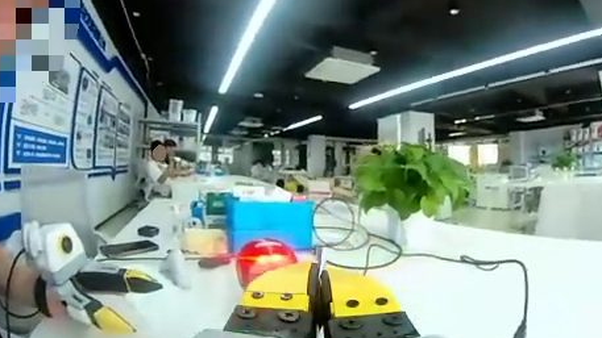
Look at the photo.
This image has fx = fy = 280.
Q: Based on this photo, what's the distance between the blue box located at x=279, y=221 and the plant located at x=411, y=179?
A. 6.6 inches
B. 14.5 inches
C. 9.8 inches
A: B. 14.5 inches
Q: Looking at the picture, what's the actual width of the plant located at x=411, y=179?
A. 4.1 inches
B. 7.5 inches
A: B. 7.5 inches
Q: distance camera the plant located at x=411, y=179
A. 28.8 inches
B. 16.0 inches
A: A. 28.8 inches
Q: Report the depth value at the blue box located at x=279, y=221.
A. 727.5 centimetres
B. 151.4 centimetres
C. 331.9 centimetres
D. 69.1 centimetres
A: D. 69.1 centimetres
